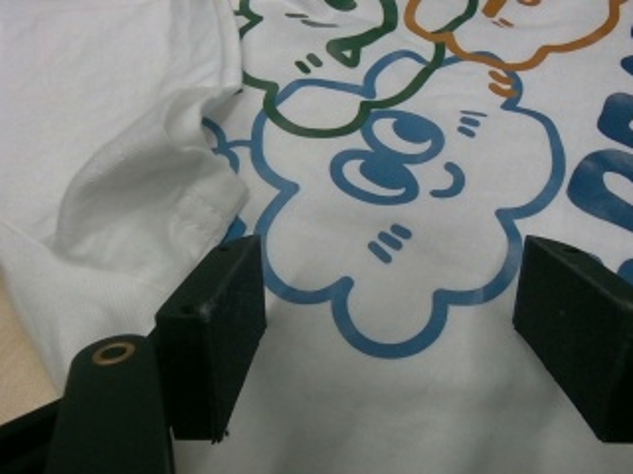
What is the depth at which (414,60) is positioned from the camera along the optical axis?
5.93 inches

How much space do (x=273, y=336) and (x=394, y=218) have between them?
0.046 m

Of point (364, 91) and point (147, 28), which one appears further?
point (147, 28)

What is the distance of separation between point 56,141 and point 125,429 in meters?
0.126

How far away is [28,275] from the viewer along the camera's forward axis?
4.51 inches

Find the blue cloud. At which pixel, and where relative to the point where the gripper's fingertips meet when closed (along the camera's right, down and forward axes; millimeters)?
(400,176), offset (6, -26, 15)

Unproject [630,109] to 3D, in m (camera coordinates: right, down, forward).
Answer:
(0.103, -0.042, 0.132)

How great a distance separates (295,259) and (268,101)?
2.36 inches

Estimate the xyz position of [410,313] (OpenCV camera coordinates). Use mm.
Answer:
(24, 19, 107)

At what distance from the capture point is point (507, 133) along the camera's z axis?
132 mm

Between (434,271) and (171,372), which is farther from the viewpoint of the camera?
(434,271)

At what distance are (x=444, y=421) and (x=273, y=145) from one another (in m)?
0.093

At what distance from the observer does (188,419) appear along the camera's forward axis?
0.067 m

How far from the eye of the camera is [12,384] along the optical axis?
108 mm

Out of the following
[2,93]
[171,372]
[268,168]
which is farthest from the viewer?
[2,93]

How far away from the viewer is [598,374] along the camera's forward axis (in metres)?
0.064

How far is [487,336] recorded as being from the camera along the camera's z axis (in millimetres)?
102

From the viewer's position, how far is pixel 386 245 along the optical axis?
0.117m
